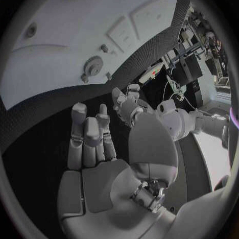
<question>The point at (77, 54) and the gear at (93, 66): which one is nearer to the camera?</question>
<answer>The point at (77, 54).</answer>
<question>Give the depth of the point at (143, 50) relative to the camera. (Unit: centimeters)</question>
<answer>Around 24.7 cm.</answer>
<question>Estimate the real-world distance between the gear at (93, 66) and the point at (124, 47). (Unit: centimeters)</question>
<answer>Around 10.6 cm.</answer>
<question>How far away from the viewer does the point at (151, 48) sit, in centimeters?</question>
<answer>Around 26.0 cm.</answer>
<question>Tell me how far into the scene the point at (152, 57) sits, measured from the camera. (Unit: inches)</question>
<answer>Around 14.5 in.</answer>
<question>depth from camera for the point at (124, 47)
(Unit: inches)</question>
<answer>Around 6.6 in.</answer>
